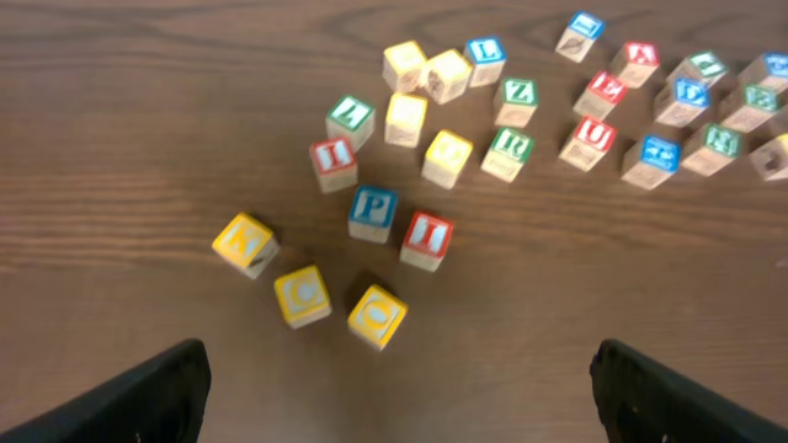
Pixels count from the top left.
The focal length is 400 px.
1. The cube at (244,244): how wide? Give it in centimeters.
3.9 centimeters
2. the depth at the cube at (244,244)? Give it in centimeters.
27.7 centimeters
